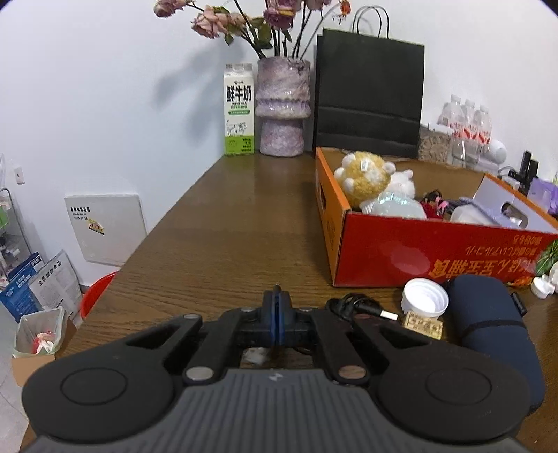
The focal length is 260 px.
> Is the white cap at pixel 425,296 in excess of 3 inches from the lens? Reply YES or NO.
YES
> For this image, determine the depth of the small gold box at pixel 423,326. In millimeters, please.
162 millimeters
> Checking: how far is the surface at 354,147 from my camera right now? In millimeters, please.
580 millimeters
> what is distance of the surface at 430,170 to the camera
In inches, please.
14.7 inches
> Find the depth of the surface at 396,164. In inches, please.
14.8 inches
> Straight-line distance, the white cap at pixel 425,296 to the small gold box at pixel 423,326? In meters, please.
0.031 meters
